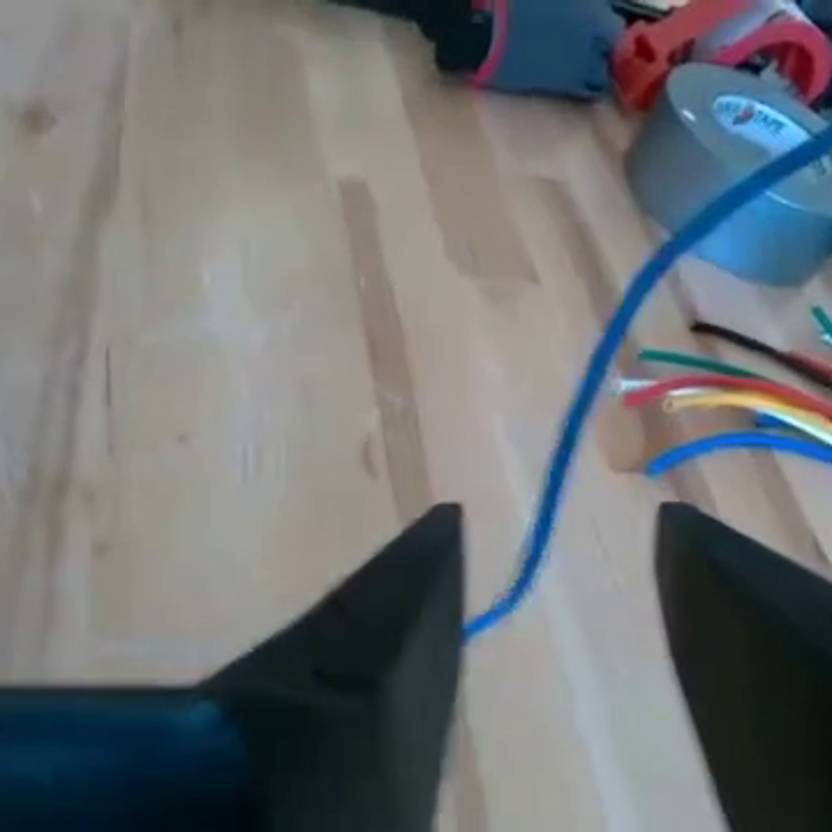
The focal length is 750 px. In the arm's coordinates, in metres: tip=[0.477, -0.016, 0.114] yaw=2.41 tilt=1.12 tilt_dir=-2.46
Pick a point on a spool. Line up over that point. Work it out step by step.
Spool: at (729, 123)
Where the gripper would land: (387, 773)
Error right in the picture: about 0.145 m
Error up in the picture: about 0.331 m
Picture right, in the arm's axes = (cos(yaw), sin(yaw)) = (cos(2.41), sin(2.41)) = (-0.744, 0.668)
Picture up, in the arm's axes = (-sin(yaw), cos(yaw)) = (-0.668, -0.744)
Move = error right * picture right + error up * picture up = 0.145 * (-0.744, 0.668) + 0.331 * (-0.668, -0.744) = (-0.329, -0.149) m
Goal = tip + move = (0.477, -0.016) + (-0.329, -0.149) = (0.148, -0.165) m
Length of the move = sqrt((-0.329)^2 + (-0.149)^2) = 0.361 m
Lined up to begin with (within 0.02 m)? 0.361 >= 0.02, so no
